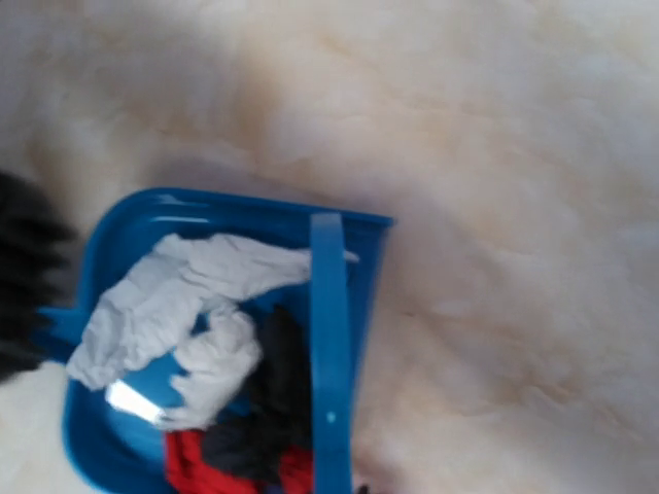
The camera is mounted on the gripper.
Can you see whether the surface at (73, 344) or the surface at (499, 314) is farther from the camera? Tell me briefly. Farther: the surface at (499, 314)
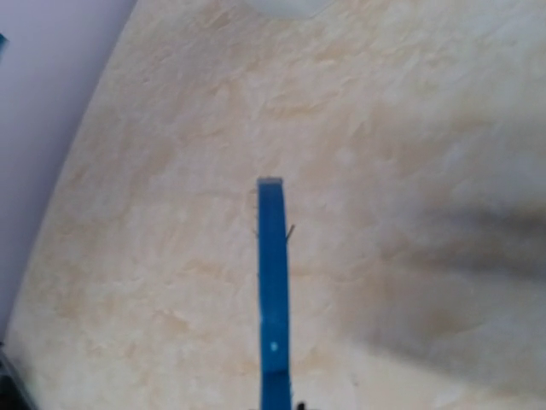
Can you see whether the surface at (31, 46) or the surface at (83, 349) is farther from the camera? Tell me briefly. Farther: the surface at (31, 46)
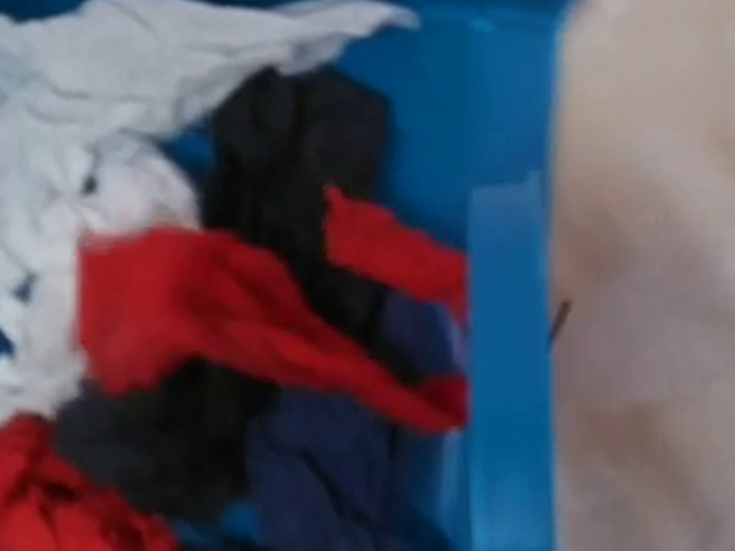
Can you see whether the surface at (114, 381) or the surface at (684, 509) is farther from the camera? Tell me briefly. Farther: the surface at (684, 509)
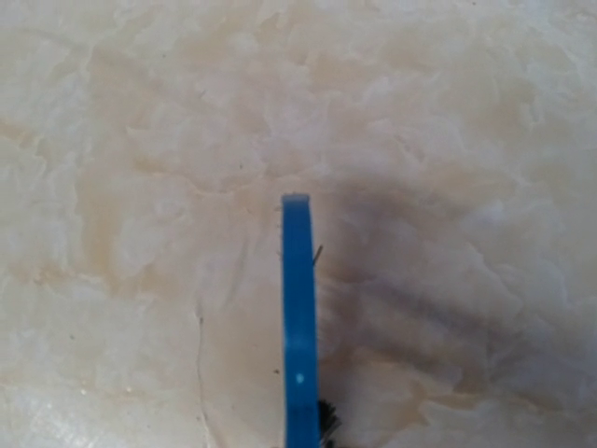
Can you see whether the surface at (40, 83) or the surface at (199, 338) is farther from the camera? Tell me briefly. Farther: the surface at (40, 83)
